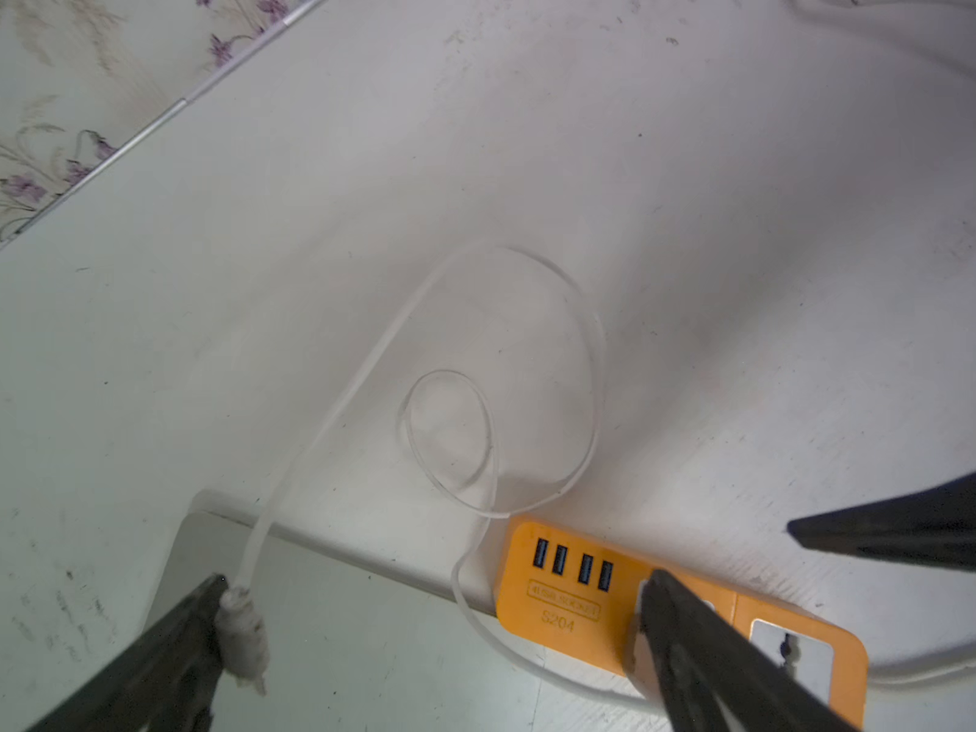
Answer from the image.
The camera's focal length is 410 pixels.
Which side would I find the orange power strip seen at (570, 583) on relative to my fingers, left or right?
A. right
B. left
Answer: A.
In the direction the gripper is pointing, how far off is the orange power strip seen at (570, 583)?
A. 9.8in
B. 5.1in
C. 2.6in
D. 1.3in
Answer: C.
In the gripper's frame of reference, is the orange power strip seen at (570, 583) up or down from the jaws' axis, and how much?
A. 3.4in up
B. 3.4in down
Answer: B.
